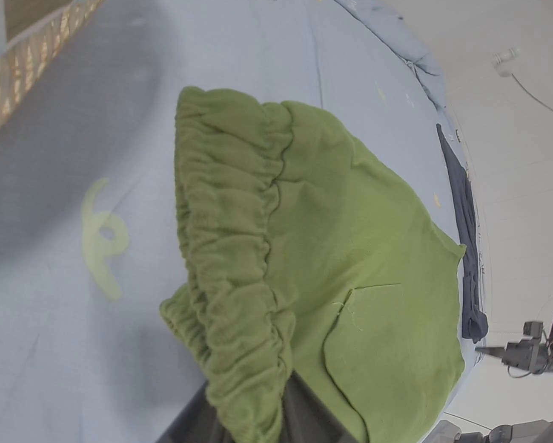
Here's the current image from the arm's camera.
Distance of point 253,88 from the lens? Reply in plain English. That's 15.8 cm.
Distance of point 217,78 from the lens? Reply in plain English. That's 14.0 cm.
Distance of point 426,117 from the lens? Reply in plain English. That's 54.6 cm.
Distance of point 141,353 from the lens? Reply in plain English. That's 7.8 cm.
